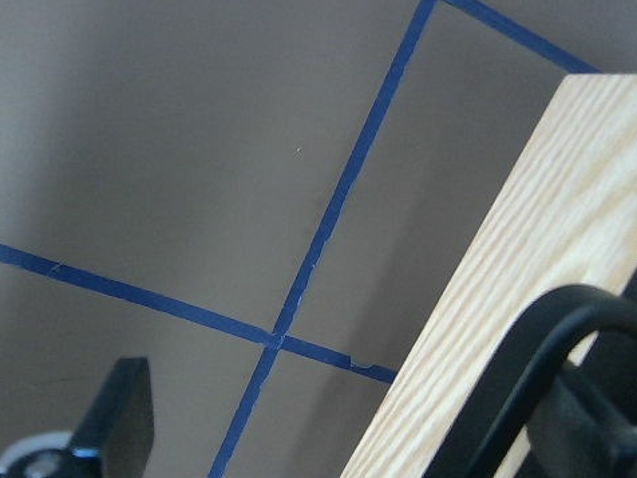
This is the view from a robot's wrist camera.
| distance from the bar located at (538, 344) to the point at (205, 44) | 266mm. |
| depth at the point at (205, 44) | 342mm. |
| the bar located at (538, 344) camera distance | 139mm. |
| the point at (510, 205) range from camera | 286mm. |
